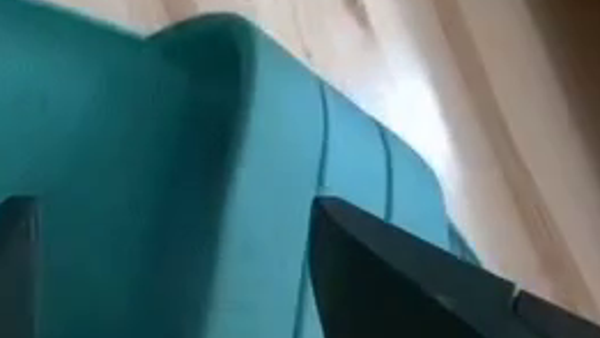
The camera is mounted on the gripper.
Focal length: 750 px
### What's the distance from my viewpoint to the strap at x=242, y=150 in centimetres? Tell me briefly.
Estimated at 15 cm.

### Estimate the distance between the camera and the point at x=221, y=86. I need it in centimetres. Tell me briefly.
Around 17 cm.

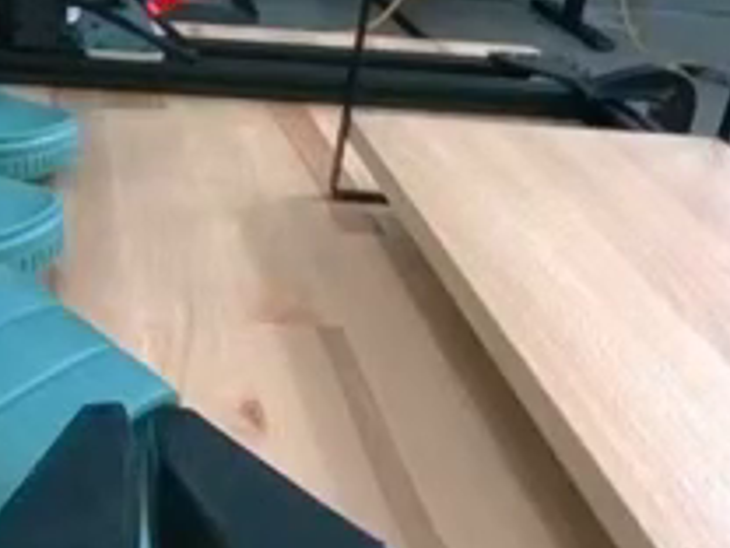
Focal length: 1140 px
### What's the distance from my viewpoint to the point at x=475, y=483 in centimetres? Tell me briefly.
Estimated at 41 cm.

### Estimate the distance between the camera and the point at x=658, y=254. I need it in centimetres. Tell me briefly.
Around 50 cm.

